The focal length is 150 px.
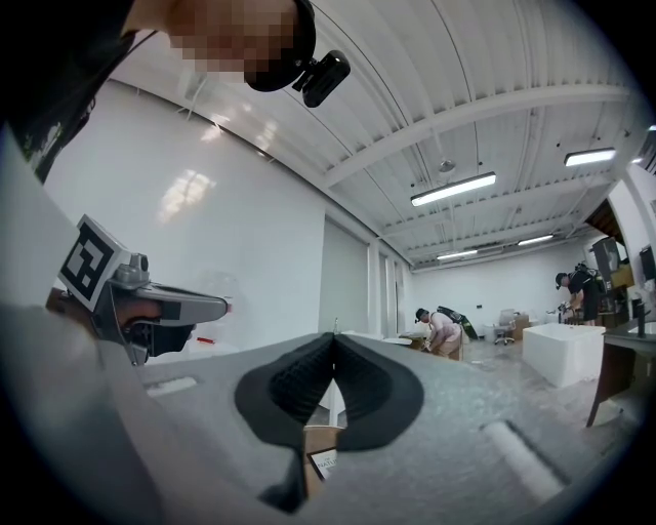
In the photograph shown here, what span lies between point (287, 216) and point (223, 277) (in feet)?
3.368

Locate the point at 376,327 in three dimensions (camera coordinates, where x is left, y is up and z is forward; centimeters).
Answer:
(-89.5, -142.7, 286.9)

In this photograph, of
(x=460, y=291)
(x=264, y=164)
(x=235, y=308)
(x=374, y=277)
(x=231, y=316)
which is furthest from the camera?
(x=460, y=291)

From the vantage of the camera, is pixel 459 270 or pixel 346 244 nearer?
pixel 346 244

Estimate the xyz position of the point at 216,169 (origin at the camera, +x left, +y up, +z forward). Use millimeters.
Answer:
(1082, 816, 1141)

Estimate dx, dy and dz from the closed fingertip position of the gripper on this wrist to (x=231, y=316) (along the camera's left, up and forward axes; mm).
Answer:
(681, -356, 801)

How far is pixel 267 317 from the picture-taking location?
4.295ft

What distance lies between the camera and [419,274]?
439.1 centimetres

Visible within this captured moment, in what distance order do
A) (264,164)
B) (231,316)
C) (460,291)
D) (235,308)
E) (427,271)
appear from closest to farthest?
(231,316), (235,308), (264,164), (460,291), (427,271)

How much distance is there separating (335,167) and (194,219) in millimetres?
1723

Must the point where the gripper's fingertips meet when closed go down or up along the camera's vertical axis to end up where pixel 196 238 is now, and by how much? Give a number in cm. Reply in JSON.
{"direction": "up", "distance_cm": 19.3}

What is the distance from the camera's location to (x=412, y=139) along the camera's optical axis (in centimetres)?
125.0

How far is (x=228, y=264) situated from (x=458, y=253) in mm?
4840

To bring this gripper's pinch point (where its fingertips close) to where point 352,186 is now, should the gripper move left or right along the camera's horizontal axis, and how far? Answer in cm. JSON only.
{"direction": "right", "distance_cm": 31.6}

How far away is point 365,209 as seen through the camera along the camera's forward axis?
110.82 inches

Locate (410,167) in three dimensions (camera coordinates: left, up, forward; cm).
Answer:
(-106.0, 119.9, 178.9)

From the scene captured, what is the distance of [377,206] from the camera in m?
2.696

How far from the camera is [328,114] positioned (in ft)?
4.070

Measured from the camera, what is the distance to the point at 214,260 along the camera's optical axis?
1062 millimetres

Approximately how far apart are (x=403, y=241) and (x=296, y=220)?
3.106 m

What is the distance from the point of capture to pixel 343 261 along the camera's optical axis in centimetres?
263.9

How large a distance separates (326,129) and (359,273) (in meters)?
2.407

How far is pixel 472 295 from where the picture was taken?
10.786 ft

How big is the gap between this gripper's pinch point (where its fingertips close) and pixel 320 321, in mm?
2020

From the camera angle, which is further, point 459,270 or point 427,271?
point 427,271

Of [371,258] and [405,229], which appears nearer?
[405,229]

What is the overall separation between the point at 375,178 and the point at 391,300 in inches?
118.08
